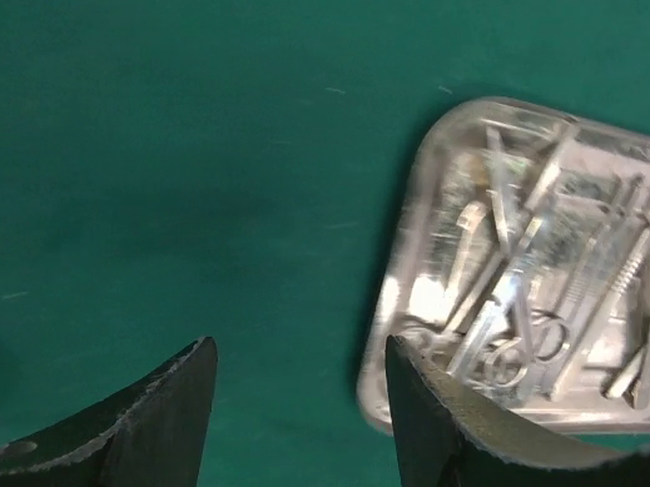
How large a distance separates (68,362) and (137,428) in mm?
135

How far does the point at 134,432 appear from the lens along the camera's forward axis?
79 millimetres

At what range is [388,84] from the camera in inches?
7.77

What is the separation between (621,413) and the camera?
0.293 metres

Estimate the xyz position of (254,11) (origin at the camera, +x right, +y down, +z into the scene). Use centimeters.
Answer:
(-2.5, -8.3, 17.6)

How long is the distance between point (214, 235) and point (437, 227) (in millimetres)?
98

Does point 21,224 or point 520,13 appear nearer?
point 21,224

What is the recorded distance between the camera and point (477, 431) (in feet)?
0.248

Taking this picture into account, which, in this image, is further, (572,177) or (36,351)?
(572,177)

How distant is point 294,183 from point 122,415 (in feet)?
0.420

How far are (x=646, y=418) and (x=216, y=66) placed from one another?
0.325 m

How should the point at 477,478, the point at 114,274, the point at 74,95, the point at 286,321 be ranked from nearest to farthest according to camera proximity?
the point at 477,478
the point at 74,95
the point at 114,274
the point at 286,321

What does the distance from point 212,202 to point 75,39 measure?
71mm

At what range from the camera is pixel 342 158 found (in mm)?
201

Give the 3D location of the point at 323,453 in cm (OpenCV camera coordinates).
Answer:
(-0.1, 10.6, 24.2)

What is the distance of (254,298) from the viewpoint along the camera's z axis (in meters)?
0.208

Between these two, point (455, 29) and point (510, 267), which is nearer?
point (455, 29)

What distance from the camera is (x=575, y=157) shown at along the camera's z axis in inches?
9.02

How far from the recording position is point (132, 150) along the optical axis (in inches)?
7.03

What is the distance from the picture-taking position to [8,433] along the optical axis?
19.6cm

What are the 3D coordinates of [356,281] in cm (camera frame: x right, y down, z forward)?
(1.4, 1.7, 21.9)

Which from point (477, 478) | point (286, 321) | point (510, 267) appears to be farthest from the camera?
point (510, 267)

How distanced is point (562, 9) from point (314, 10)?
10.9 centimetres
